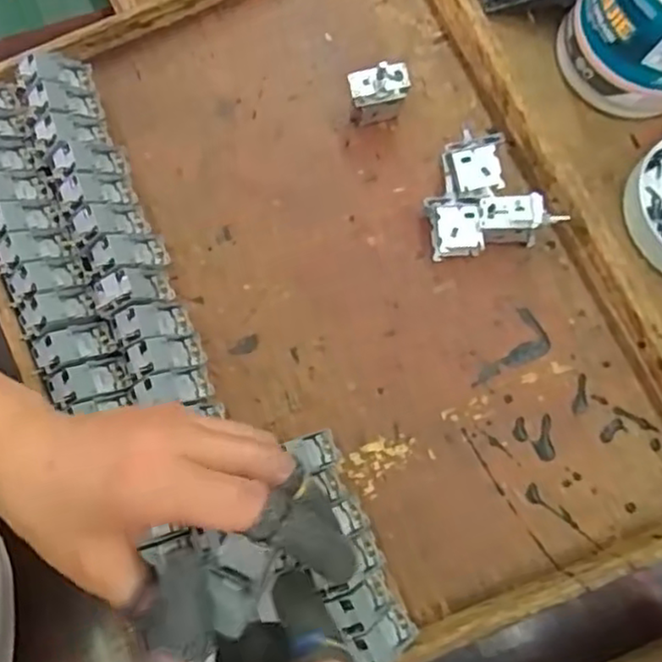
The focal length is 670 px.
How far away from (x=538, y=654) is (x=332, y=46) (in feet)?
1.532

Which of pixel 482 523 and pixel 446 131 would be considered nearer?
pixel 482 523

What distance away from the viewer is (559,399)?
0.482 meters

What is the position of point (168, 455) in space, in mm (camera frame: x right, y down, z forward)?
(-68, 51, 264)

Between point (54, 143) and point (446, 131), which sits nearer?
point (54, 143)

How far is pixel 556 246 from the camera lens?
50.4 centimetres

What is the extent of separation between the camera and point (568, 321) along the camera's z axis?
0.493m

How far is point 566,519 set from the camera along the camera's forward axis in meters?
0.466

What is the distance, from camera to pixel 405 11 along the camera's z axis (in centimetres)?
52.8

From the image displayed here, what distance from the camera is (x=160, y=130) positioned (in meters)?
0.503

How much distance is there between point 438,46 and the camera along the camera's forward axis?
528 mm

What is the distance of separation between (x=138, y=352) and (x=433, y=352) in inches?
7.99

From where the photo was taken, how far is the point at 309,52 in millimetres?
522

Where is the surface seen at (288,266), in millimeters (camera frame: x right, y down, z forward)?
(-36, -47, 492)

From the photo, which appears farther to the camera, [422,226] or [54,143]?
[422,226]

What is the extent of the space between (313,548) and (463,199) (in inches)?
11.72

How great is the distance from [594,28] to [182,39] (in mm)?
297

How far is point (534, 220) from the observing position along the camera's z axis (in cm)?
46.6

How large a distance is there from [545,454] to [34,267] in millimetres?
363

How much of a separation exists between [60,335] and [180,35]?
0.842ft

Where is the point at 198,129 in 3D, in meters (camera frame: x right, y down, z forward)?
(-0.104, -0.151, 0.504)
